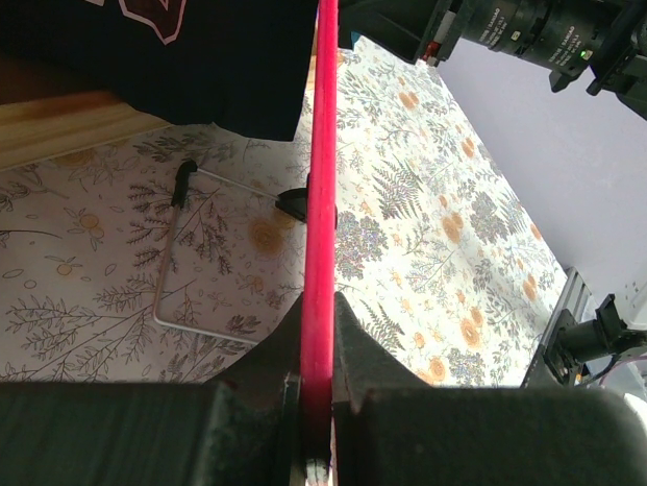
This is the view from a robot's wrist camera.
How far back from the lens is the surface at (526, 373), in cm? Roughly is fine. 65 cm
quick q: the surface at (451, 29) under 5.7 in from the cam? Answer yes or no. no
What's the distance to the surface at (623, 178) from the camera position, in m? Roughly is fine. 0.92 m
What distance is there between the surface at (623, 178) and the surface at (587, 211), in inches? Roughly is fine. 4 in
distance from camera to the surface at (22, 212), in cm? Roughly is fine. 30 cm
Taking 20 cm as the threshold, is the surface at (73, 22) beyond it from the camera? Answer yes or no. yes
